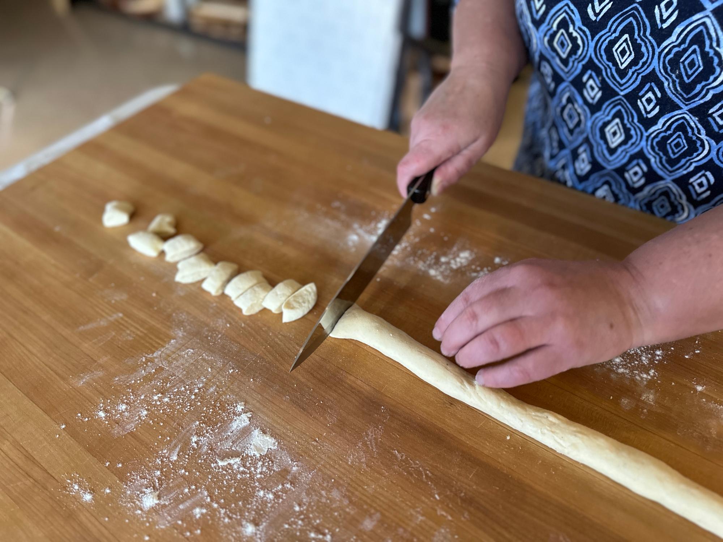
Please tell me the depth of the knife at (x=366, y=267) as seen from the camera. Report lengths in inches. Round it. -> 22 inches.
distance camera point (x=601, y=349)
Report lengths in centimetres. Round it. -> 46 centimetres.
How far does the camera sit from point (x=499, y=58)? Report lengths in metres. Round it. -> 0.62 metres.
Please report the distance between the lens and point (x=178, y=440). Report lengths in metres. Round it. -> 0.50 metres.
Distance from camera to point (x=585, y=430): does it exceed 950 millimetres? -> No.
